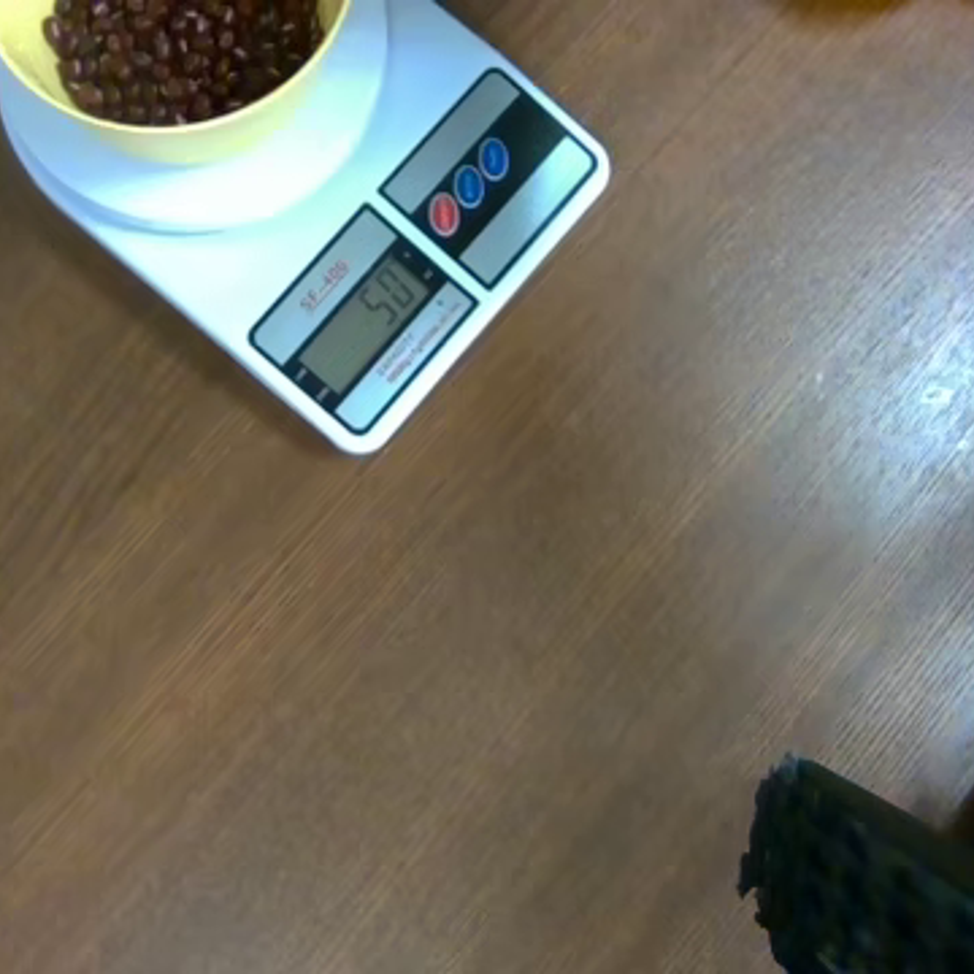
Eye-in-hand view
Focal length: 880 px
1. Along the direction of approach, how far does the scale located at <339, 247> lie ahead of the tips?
254mm
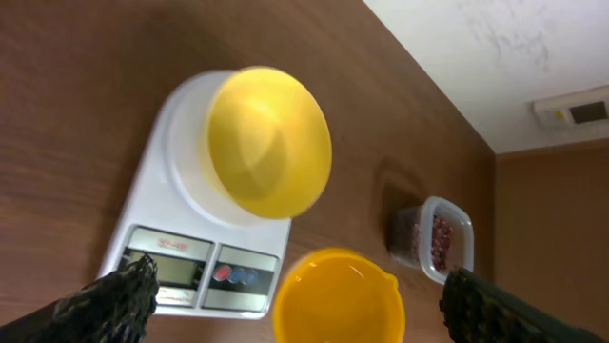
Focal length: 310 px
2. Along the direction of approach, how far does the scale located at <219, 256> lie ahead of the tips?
138mm
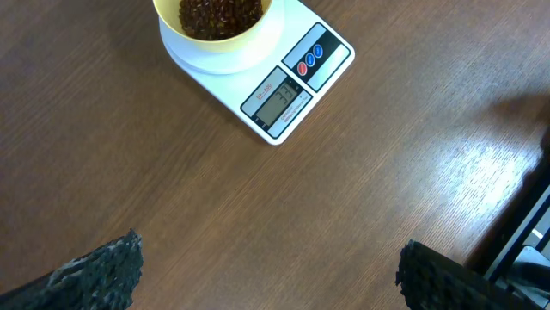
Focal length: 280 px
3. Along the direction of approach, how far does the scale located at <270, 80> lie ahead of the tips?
254mm
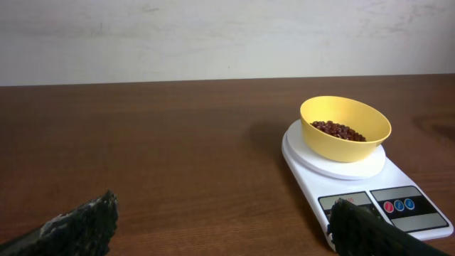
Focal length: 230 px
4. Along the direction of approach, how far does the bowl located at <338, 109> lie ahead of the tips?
276mm
